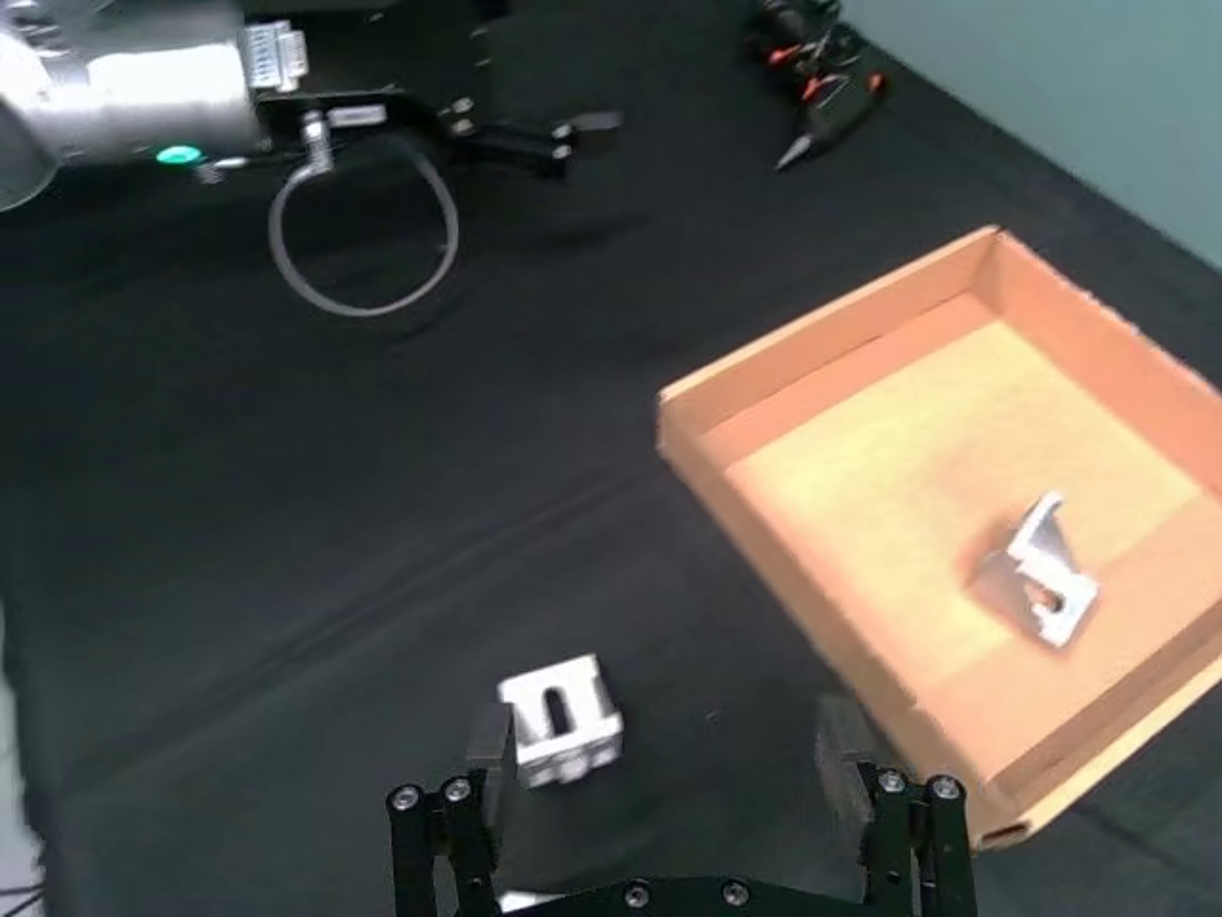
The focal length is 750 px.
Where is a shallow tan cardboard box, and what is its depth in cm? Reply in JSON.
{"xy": [863, 447], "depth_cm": 34.4}
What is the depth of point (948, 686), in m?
0.28
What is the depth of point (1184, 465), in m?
0.34
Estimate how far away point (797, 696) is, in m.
0.28
